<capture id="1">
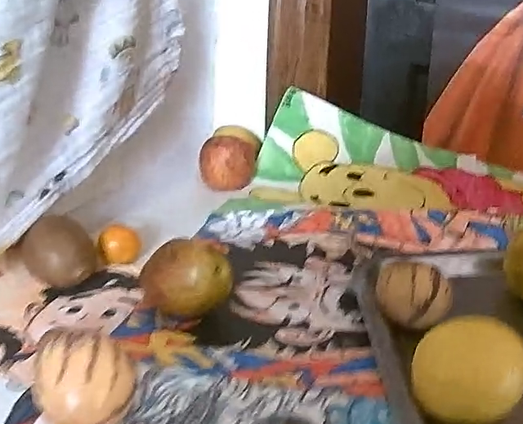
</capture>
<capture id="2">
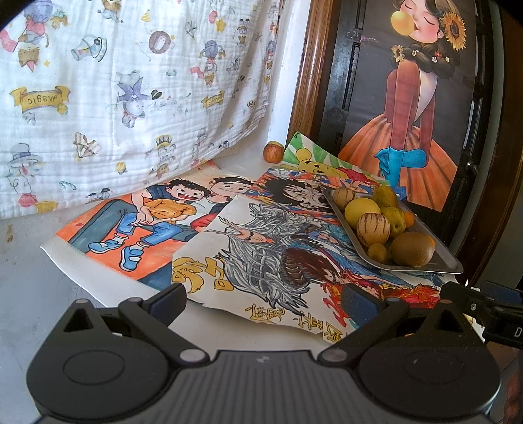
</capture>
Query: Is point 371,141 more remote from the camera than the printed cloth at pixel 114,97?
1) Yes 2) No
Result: 1
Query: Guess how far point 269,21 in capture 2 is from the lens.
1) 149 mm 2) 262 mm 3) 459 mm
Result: 3
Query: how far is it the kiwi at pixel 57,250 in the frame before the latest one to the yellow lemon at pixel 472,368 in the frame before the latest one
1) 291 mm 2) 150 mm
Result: 1
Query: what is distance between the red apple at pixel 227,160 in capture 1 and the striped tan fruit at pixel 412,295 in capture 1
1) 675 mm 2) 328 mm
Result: 2
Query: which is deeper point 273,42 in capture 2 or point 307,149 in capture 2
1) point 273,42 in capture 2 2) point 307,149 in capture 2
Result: 2
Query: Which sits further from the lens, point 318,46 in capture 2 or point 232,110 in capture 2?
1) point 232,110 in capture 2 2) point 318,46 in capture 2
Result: 2
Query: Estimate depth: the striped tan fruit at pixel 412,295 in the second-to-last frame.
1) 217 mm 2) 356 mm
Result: 2
